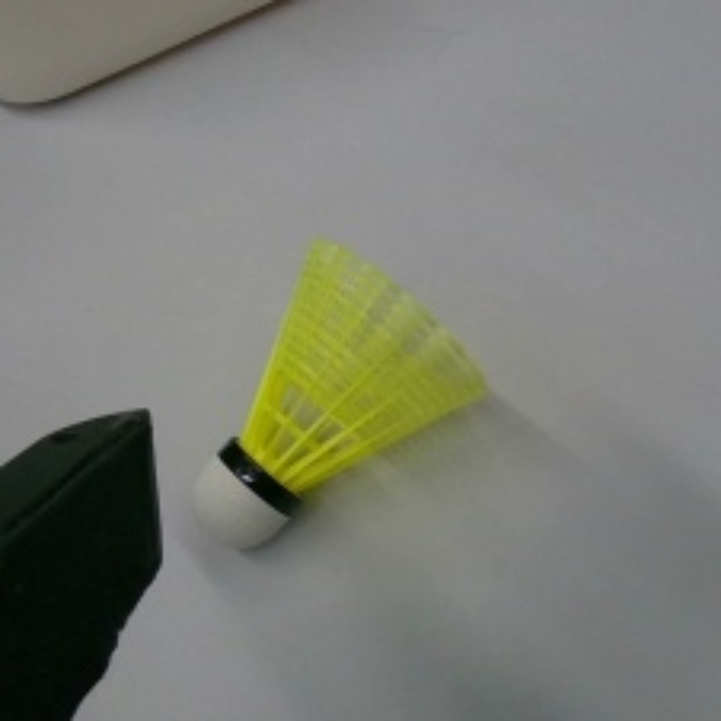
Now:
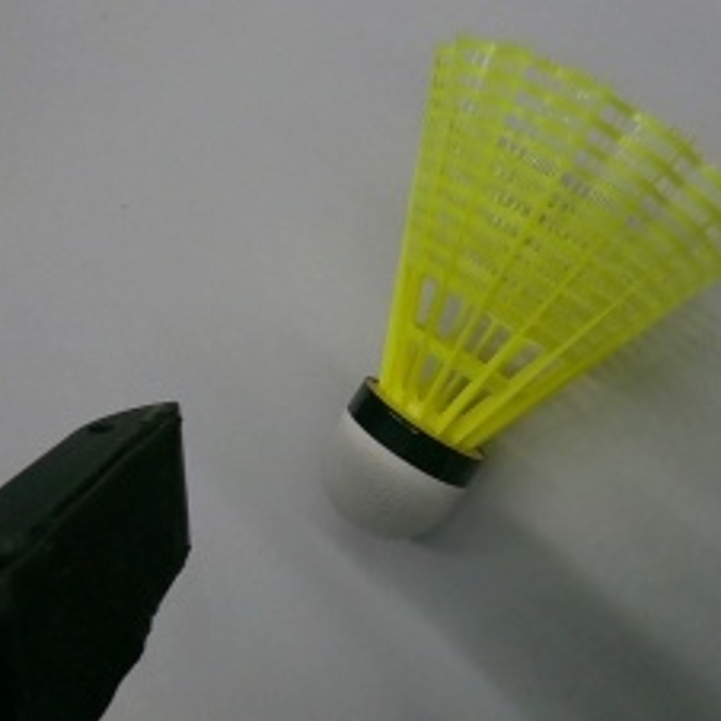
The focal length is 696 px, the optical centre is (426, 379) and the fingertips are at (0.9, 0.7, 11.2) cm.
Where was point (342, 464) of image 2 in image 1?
[208, 490]
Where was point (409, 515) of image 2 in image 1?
[250, 530]
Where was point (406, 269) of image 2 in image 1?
[271, 366]
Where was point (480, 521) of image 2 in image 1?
[297, 547]
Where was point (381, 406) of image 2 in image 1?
[239, 452]
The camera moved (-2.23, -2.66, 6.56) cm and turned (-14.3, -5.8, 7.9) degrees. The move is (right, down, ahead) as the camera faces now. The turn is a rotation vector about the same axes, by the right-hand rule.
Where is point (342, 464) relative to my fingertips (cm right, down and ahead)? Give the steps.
Match in image 1: (208, 490)
Lens distortion: small
With the camera's turn undone = (208, 490) rotated by (14.3, 5.8, -7.9) degrees = (290, 338)
Disparity in y = 338 - 464 = -126 px
Pixels from centre = 338 - 379 = -41 px
Depth = (focal length * move down - pixels from centre * move ahead) / disparity = (696 * (-2.66) - (-41) * 6.56) / (-126) = (-1851.36 - (-268.96)) / (-126) = -1582.4 / (-126) = 12.6 cm
Right of the camera = (x - centre x) * depth / focal length = (342 - 426) * 12.6 / 696 = -1.5 cm
Down from the camera = (y - centre y) * depth / focal length = (464 - 379) * 12.6 / 696 = 1.5 cm
From the fingertips = (right, down, depth) - fingertips = (-1.5, 1.5, 12.6) - (0.9, 0.7, 11.2) = (-2.4, 0.8, 1.4) cm
Is that point where the fingertips would close? maybe
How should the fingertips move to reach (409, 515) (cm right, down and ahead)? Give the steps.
Match in image 1: (250, 530)
Lens distortion: small
With the camera's turn undone = (250, 530) rotated by (14.3, 5.8, -7.9) degrees = (337, 370)
Disparity in y = 370 - 515 = -145 px
Pixels from centre = 370 - 379 = -9 px
Depth = (focal length * move down - pixels from centre * move ahead) / disparity = (696 * (-2.66) - (-9) * 6.56) / (-145) = (-1851.36 - (-59.04)) / (-145) = -1792.32 / (-145) = 12.4 cm
Right of the camera = (x - centre x) * depth / focal length = (409 - 426) * 12.4 / 696 = -0.3 cm
Down from the camera = (y - centre y) * depth / focal length = (515 - 379) * 12.4 / 696 = 2.4 cm
From the fingertips = (right, down, depth) - fingertips = (-0.3, 2.4, 12.4) - (0.9, 0.7, 11.2) = (-1.2, 1.7, 1.2) cm
Is that point where the fingertips would close? no
